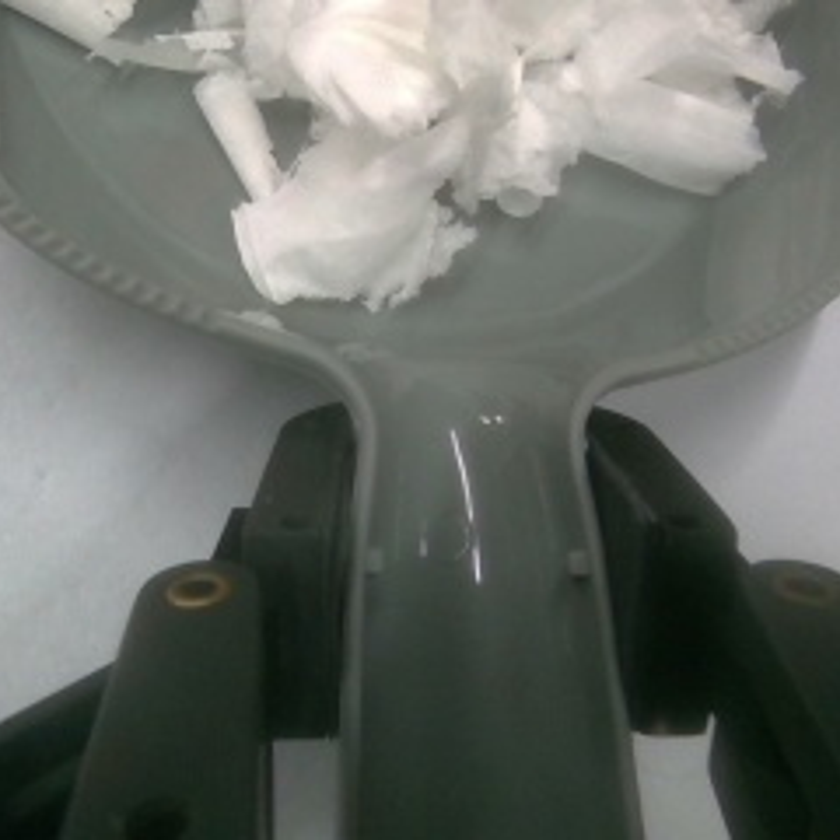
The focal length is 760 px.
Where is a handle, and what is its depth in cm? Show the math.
Location: (484, 722)
Opposite edges: (351, 600), (603, 600)
Span in pixels = 603 - 351 = 252 px
Physical span ≈ 2.5 cm
Depth = focal length · physical span / span in pixels = 760 · 2.5 / 252 = 7.5 cm
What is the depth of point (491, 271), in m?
0.123
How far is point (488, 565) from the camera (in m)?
0.079
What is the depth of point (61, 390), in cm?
11.7
